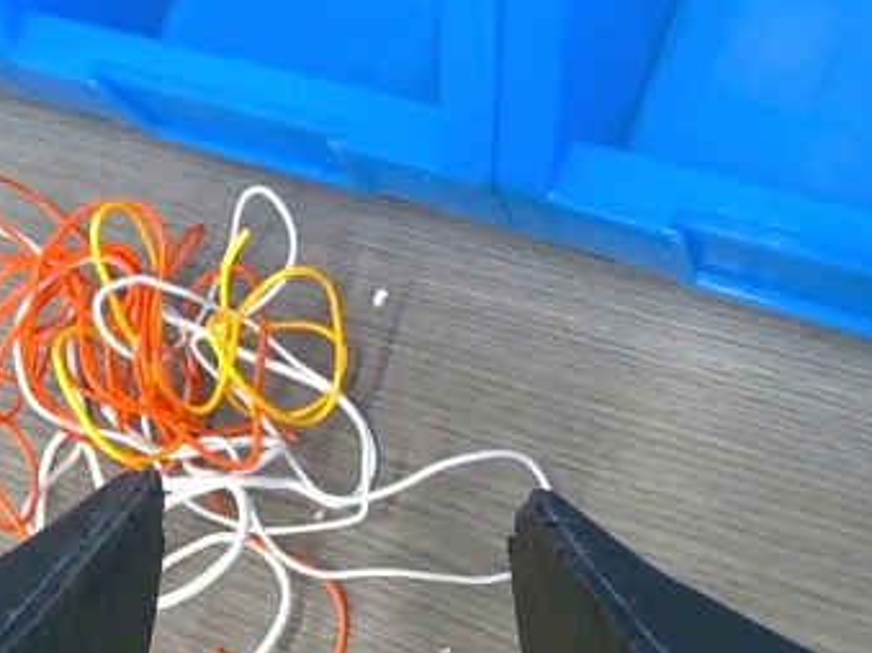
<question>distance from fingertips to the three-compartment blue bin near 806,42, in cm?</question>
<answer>approximately 19.1 centimetres</answer>
